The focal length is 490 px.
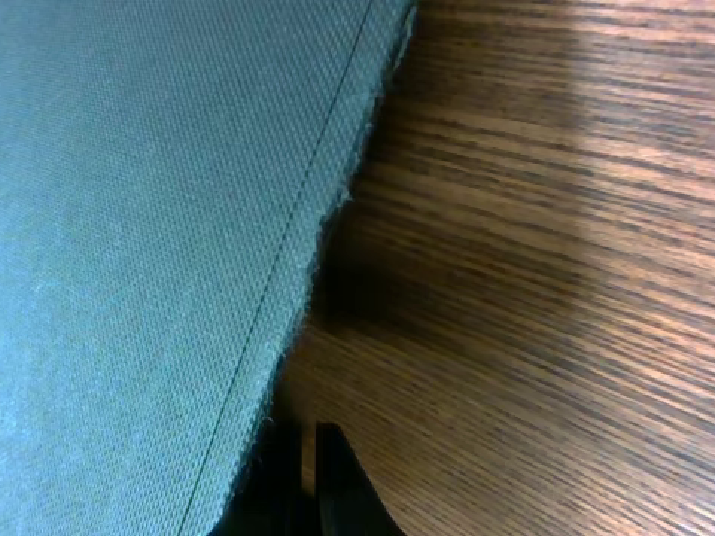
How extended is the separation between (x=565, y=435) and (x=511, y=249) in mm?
36

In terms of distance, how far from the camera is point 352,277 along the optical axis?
0.355 feet

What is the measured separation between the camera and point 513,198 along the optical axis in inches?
3.39

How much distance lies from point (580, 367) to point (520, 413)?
0.051 ft

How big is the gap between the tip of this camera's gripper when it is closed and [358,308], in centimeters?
3.1

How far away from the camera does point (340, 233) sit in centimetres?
10.6

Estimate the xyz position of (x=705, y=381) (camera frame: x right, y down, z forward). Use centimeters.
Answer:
(5.3, 1.8, 7.9)

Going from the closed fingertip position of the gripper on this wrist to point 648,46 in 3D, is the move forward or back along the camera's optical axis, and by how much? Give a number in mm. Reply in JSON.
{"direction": "back", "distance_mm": 23}

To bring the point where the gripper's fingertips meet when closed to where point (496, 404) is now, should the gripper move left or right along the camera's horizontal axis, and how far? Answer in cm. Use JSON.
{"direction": "right", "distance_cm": 3.7}

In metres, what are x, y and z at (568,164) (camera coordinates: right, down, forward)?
(0.033, -0.017, 0.080)

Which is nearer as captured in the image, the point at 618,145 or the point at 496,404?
the point at 618,145

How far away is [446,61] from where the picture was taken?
8.5cm

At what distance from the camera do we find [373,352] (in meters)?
0.111

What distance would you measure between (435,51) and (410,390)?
2.71 inches

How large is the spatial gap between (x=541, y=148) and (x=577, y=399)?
0.045 metres

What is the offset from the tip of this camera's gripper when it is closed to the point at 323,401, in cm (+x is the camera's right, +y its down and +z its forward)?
(0.1, -0.1, 2.9)

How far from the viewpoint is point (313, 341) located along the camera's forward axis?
12.0 centimetres

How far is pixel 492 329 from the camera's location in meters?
0.095

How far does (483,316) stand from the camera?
9.5 cm

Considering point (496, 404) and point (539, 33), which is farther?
point (496, 404)

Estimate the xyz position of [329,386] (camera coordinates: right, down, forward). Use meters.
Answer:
(-0.007, 0.030, 0.121)

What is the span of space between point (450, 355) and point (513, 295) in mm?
19

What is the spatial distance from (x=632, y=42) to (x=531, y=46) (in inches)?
0.53

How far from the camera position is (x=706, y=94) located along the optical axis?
7.0cm
